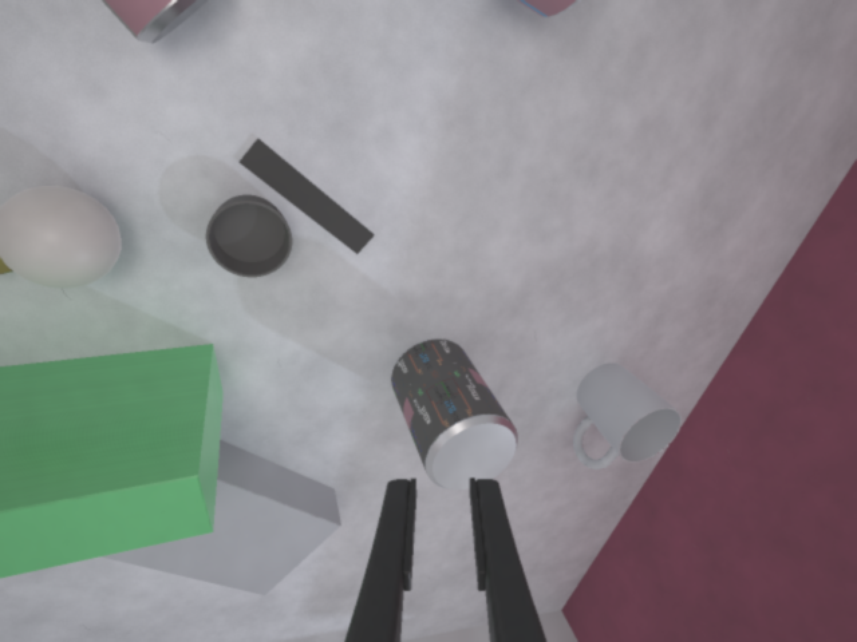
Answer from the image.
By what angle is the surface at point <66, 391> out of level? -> 90 degrees
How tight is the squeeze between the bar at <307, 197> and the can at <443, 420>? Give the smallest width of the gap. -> 10 cm
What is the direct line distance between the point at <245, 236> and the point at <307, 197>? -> 5 cm
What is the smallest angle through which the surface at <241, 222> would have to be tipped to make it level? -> 0 degrees
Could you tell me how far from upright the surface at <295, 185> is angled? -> 90 degrees
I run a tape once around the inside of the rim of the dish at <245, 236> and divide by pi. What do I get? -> 5 cm
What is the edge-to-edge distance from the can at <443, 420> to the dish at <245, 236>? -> 14 cm
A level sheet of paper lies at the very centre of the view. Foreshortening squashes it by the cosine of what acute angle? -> 36 degrees
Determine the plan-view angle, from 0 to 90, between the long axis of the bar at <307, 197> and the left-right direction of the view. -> 46 degrees
